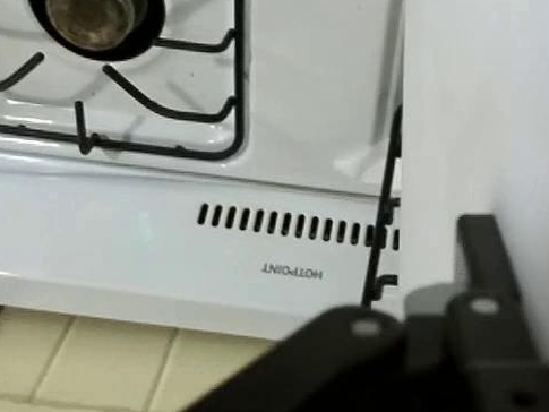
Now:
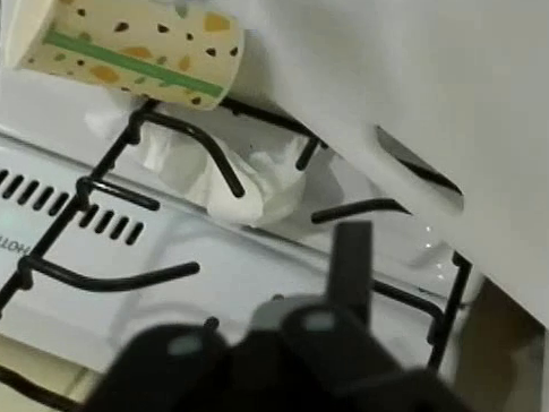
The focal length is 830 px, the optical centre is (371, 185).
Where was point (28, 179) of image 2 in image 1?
[296, 214]
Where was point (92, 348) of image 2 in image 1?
hidden
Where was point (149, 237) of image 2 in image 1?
[408, 240]
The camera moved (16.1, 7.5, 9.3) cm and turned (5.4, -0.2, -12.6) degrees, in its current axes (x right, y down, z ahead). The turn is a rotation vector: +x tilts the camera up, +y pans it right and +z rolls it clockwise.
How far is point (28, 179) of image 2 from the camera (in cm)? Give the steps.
Match in image 1: (296, 214)
Lens distortion: small
With the camera's turn undone = (296, 214) rotated by (-5.4, 0.2, 12.6) degrees = (285, 275)
Disparity in x = 285 − 28 = 257 px
Pixels from centre = 285 − 371 = -86 px
Depth = (focal length × move right − pixels from centre × move ahead) / disparity = (830 × 16.1 − (-86) × 9.3) / 257 = (13363 − (-799.8)) / 257 = 14162.8 / 257 = 55.1 cm
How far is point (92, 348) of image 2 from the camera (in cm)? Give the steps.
Match in image 1: hidden, so can't triangulate
Estimated depth ≈ 50.9 cm
